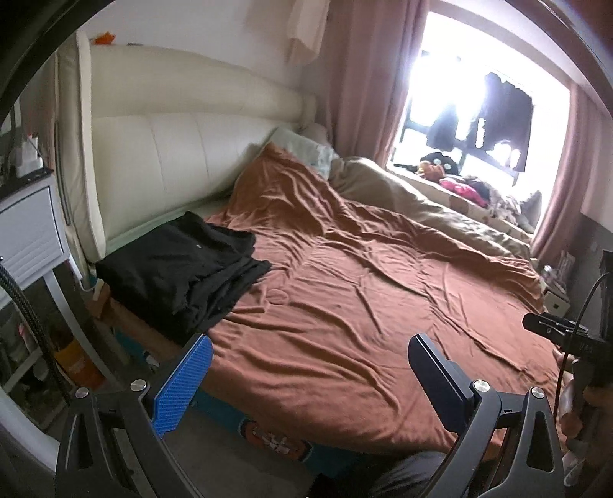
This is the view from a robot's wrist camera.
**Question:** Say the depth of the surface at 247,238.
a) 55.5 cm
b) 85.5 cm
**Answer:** a) 55.5 cm

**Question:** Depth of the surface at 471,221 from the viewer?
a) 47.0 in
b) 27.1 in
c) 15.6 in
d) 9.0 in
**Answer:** a) 47.0 in

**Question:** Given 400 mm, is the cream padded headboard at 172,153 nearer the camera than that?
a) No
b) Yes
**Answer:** a) No

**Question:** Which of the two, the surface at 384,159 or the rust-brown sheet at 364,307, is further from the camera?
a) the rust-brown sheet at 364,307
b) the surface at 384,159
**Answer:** b) the surface at 384,159

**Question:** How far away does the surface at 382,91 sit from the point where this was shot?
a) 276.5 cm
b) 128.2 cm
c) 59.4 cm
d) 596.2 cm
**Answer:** b) 128.2 cm

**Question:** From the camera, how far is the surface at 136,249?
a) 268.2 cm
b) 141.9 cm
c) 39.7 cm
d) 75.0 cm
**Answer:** c) 39.7 cm

